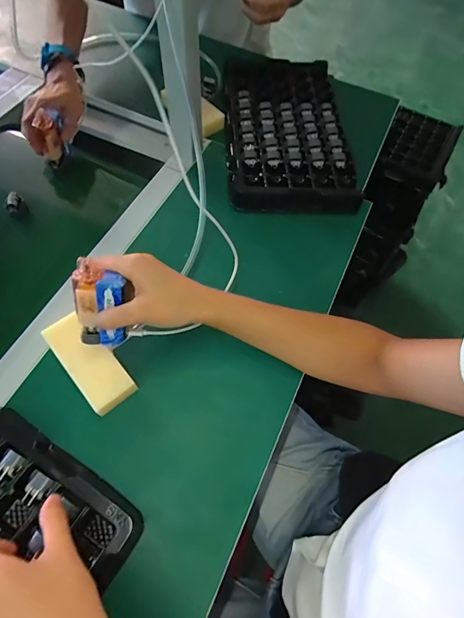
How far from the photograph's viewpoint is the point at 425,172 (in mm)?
825

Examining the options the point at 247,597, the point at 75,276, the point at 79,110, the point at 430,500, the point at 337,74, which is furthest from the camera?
the point at 337,74

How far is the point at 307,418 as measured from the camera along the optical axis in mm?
588

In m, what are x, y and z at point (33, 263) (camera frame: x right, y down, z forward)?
(-0.310, -0.071, 0.572)

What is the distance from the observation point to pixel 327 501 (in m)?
0.492

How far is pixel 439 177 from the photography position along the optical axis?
0.826 m

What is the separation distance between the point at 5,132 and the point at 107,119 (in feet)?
0.565

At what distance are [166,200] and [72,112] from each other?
0.221 meters

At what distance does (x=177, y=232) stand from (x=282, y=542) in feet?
1.592

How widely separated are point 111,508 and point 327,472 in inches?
11.77

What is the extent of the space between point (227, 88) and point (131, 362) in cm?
54.1

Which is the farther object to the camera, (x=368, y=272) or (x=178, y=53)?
(x=368, y=272)

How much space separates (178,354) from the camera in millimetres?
440

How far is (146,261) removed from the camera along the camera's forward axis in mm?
378

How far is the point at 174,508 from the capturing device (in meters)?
0.388

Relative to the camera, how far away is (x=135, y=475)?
396mm

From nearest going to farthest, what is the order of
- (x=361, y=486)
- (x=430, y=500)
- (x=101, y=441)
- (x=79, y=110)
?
(x=430, y=500), (x=101, y=441), (x=361, y=486), (x=79, y=110)

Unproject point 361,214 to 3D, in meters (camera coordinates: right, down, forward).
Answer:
(0.207, -0.150, 0.573)

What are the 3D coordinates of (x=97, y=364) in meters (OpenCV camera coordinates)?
(-0.153, 0.064, 0.417)

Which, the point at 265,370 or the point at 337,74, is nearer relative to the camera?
the point at 265,370

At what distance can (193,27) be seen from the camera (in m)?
0.455

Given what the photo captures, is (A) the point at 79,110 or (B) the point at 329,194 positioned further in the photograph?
(A) the point at 79,110

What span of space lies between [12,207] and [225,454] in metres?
0.468
